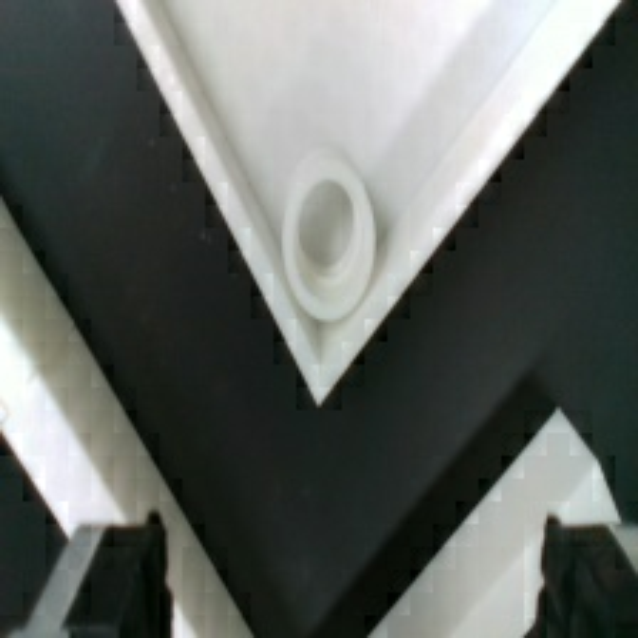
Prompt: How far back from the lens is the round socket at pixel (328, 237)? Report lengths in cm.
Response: 18.1

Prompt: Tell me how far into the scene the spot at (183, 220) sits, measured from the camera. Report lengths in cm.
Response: 18.3

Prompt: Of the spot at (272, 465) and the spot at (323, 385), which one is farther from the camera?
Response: spot at (272, 465)

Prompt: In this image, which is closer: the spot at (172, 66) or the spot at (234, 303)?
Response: spot at (172, 66)

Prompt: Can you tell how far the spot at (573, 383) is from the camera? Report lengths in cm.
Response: 20.1

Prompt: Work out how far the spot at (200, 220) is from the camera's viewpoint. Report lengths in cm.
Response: 18.3

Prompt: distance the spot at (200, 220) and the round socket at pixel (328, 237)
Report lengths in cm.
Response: 5.2

